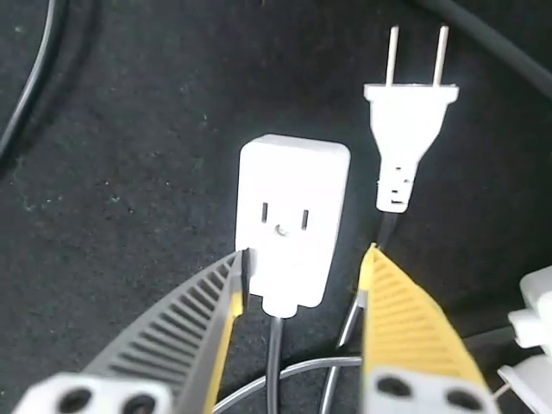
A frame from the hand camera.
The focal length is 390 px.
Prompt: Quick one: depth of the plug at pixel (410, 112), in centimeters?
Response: 10.8

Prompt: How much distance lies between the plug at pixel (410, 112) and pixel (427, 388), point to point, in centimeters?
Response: 7.1

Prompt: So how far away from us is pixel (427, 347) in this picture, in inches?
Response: 3.2

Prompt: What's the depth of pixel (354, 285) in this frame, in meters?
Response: 0.139

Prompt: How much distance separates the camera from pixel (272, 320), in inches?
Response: 5.7

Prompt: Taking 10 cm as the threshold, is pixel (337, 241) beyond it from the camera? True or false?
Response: true

